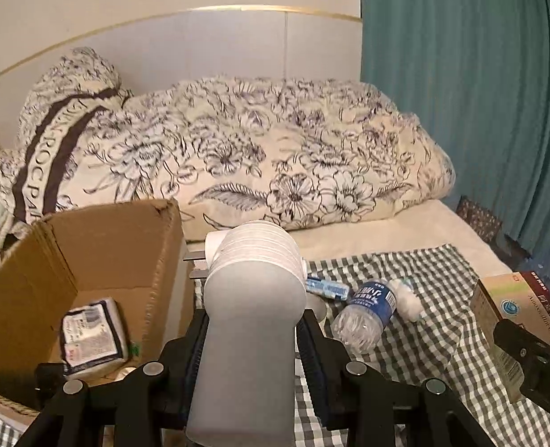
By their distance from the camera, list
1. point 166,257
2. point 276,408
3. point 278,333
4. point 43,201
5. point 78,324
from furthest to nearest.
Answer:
point 43,201 > point 78,324 > point 166,257 > point 278,333 > point 276,408

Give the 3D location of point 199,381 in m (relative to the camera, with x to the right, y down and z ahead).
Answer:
(-0.022, 0.047, 0.071)

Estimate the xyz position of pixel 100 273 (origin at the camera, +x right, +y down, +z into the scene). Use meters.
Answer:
(-0.266, 0.073, 0.356)

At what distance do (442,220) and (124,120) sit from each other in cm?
76.7

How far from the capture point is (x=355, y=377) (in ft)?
0.23

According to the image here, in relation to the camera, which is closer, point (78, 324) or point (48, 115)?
point (78, 324)

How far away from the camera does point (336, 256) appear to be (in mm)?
473

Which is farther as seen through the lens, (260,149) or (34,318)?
(260,149)

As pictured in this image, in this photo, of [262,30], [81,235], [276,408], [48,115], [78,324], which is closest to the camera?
[276,408]

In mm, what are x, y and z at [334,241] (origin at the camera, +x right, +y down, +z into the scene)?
(112, 32, 512)

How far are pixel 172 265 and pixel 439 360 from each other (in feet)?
1.13

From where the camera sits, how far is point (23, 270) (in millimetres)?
239

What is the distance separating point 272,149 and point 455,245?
0.44 m

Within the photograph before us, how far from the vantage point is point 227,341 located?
0.267 ft

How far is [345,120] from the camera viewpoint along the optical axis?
2.059 feet

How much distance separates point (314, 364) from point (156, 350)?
0.13m

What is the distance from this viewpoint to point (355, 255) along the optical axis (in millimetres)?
458

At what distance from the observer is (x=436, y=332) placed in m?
0.32

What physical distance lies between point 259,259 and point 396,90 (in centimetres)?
138.7

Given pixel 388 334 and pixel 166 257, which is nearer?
pixel 166 257

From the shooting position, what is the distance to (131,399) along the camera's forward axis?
55 mm

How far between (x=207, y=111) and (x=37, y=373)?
22.32 inches

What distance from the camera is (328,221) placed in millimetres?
542
